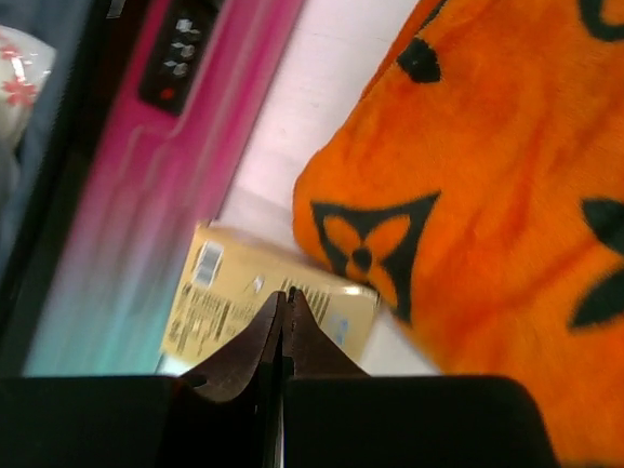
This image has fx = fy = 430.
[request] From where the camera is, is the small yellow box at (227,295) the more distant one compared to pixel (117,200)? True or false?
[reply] True.
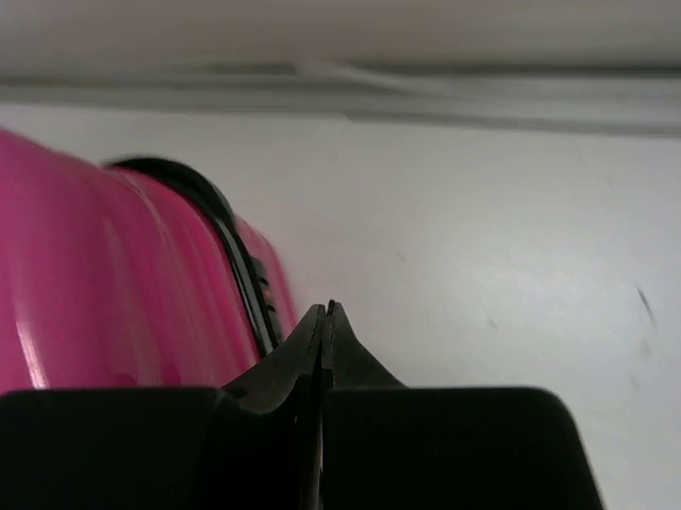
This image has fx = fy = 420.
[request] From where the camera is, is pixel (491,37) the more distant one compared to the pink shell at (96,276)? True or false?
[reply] True.
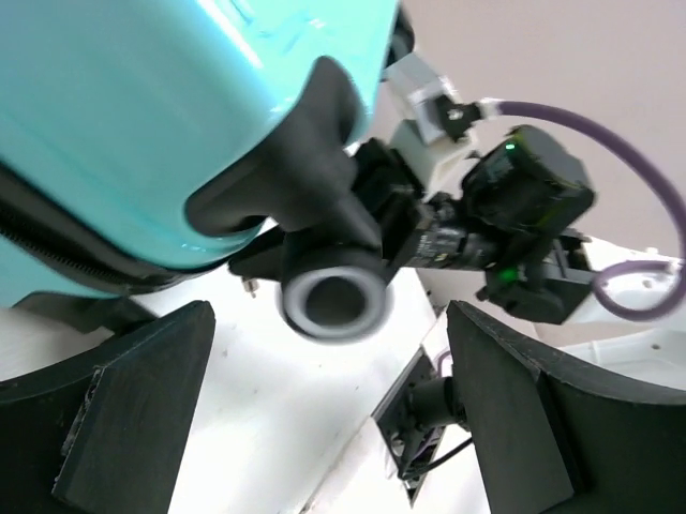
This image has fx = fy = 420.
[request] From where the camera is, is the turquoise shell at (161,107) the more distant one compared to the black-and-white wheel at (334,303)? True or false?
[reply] False.
